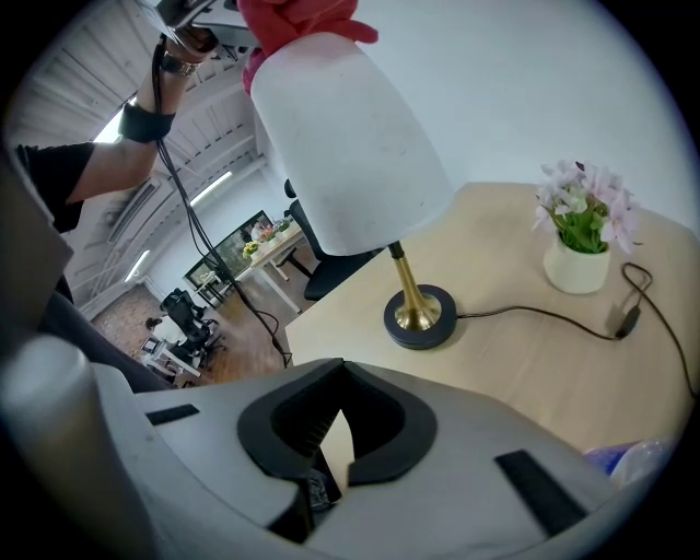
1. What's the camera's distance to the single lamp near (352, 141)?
The depth is 9.2cm.
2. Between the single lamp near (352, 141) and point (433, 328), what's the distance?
Somewhere around 25.9cm.
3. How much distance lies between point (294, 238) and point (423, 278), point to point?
Just about 131.0cm.
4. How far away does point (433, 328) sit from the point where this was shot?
Estimated at 23.3cm.
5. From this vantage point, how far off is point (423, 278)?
It's about 34.9cm away.
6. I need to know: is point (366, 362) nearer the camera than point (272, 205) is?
yes
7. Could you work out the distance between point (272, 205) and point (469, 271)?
Approximately 407.6cm.
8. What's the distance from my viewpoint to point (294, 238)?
Its depth is about 143.7cm.
